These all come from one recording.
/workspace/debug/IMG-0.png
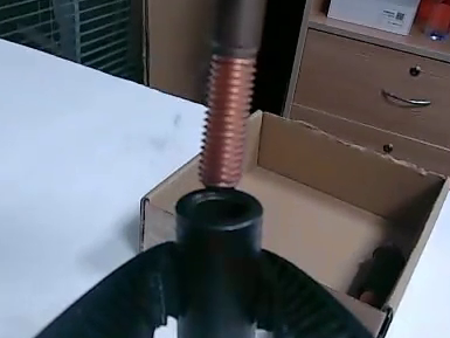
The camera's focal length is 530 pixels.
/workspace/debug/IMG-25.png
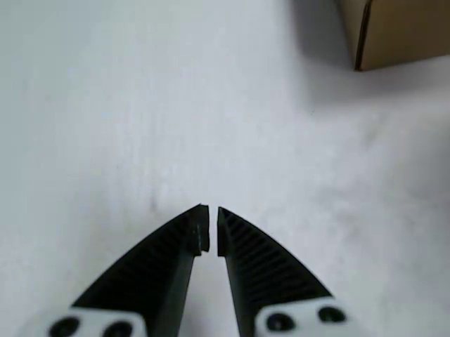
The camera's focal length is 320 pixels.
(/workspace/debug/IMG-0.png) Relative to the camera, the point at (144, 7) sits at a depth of 116 centimetres.
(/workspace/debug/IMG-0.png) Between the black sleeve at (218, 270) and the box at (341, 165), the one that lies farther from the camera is the box.
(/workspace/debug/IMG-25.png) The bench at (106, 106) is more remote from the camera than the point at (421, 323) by 10 centimetres.
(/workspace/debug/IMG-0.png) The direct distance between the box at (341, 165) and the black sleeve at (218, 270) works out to 29 centimetres.
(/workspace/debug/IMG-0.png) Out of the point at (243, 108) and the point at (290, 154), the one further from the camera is the point at (290, 154).
